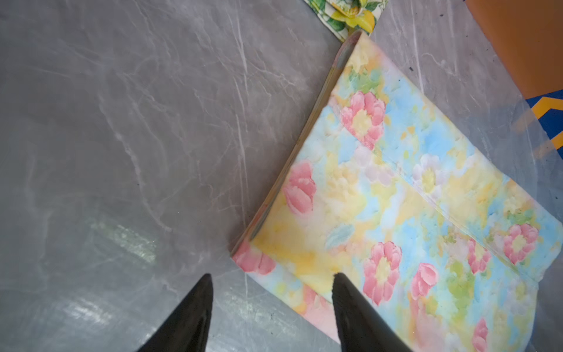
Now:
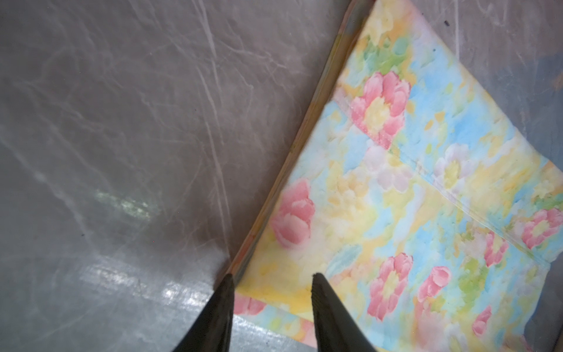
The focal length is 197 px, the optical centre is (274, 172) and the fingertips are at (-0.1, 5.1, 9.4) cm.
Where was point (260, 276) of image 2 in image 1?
[273, 232]
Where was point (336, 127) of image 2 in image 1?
[331, 126]
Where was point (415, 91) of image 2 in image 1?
[389, 108]
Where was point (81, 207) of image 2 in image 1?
[141, 163]
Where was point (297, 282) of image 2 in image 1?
[302, 245]
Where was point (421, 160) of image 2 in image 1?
[401, 163]
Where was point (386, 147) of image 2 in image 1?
[371, 148]
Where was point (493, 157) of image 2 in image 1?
[461, 169]
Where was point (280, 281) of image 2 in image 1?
[289, 240]
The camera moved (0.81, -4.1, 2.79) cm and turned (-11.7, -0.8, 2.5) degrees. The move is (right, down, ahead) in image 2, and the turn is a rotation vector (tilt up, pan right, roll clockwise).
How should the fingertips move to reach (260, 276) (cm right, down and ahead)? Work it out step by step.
In image 1: (273, 232)
Lens distortion: small
Without the rotation = (273, 232) rotated by (11.7, 0.8, -2.5) degrees = (277, 190)
Shift in y = 190 − 276 = -86 px
Pixels from centre = 190 − 172 = 18 px
Depth = (focal length × move down − pixels from centre × move ahead) / shift = (197 × (-4.1) − 18 × 2.79) / (-86) = (-807.7 − 50.22) / (-86) = -857.92 / (-86) = 10.0 cm
Right of the camera ≈ -0.7 cm
Down from the camera ≈ 4.9 cm
Offset = (right, down, depth) − fingertips = (-0.7, 4.9, 10.0) − (-0.1, 5.1, 9.4) = (-0.6, -0.2, 0.6) cm
Between the fingers? maybe
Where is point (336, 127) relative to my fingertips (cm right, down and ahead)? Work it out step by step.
In image 1: (331, 126)
Lens distortion: small
Without the rotation = (331, 126) rotated by (11.7, 0.8, -2.5) degrees = (335, 78)
Shift in y = 78 − 127 = -49 px
Pixels from centre = 78 − 172 = -94 px
Depth = (focal length × move down − pixels from centre × move ahead) / shift = (197 × (-4.1) − (-94) × 2.79) / (-49) = (-807.7 − (-262.26)) / (-49) = -545.44 / (-49) = 11.1 cm
Right of the camera = (x − centre x) × depth / focal length = (336 − 274) × 11.1 / 197 = 3.5 cm
Down from the camera = (y − centre y) × depth / focal length = (127 − 172) × 11.1 / 197 = -2.5 cm
Offset = (right, down, depth) − fingertips = (3.5, -2.5, 11.1) − (-0.1, 5.1, 9.4) = (3.6, -7.6, 1.7) cm
Between the fingers? no
